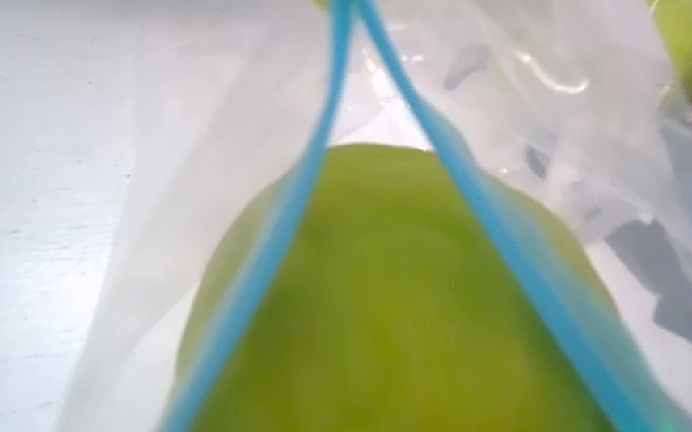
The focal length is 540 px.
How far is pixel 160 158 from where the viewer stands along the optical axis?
0.21 metres

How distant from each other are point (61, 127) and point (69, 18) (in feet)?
0.11

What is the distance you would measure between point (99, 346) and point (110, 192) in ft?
0.19

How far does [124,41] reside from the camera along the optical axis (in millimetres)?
189

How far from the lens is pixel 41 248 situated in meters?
0.21

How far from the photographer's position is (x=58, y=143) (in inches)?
7.69

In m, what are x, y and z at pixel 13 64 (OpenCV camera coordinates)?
(-0.104, -0.046, 0.184)

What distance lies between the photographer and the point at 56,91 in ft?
0.62

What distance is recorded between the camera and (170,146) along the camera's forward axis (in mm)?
205

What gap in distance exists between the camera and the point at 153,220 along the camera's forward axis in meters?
0.21

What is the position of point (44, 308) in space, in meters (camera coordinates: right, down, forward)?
(-0.106, 0.029, 0.214)

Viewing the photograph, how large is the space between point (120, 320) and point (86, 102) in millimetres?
78

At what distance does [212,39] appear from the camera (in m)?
0.20

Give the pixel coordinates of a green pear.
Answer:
[402,396]
